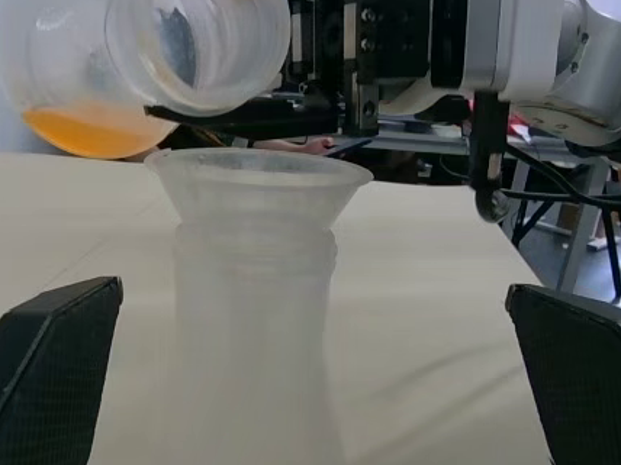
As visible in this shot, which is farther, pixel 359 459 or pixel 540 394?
pixel 359 459

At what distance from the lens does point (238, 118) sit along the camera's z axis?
0.631 ft

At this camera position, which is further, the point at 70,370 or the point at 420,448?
the point at 420,448

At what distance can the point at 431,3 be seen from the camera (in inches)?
7.88

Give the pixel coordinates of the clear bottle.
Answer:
[250,394]

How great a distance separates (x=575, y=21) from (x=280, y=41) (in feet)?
0.446

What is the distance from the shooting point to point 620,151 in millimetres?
307

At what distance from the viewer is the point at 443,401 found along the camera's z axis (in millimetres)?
314

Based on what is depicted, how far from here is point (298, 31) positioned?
193mm

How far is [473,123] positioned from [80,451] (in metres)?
0.187

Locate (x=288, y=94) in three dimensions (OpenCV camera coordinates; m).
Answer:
(-0.008, -0.046, 0.196)

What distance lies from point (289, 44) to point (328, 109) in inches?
1.02

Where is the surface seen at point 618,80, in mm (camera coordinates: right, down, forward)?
(140, -69, 271)

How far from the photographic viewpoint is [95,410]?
8.3 cm

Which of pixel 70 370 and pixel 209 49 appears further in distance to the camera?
pixel 209 49

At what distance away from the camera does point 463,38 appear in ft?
0.647

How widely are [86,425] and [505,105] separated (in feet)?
0.599

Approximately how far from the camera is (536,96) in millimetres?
204
